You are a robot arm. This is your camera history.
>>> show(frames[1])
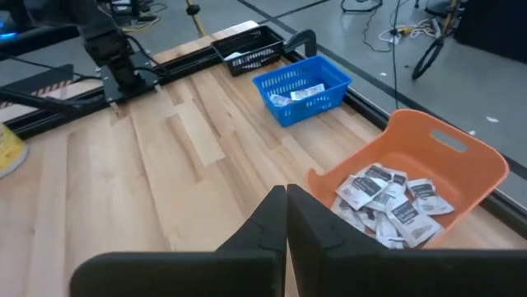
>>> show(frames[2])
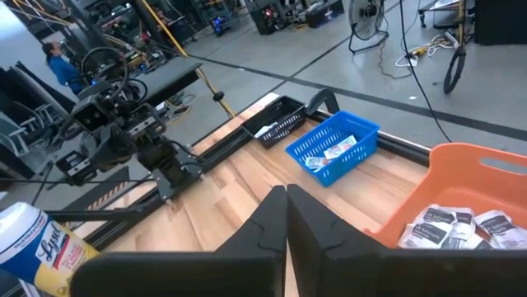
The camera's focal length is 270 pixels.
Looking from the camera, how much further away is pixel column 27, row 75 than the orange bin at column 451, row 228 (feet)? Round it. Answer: 14 feet.
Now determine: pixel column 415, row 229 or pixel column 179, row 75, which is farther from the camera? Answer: Pixel column 179, row 75.
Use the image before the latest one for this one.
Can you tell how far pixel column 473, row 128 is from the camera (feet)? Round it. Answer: 5 feet.
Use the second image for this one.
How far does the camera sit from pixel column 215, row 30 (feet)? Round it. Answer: 20 feet.
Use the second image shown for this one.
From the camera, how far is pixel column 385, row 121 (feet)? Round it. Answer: 6 feet.
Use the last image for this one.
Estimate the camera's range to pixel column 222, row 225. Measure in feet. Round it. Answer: 2 feet.
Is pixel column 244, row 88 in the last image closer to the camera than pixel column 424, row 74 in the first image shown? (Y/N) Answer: N.
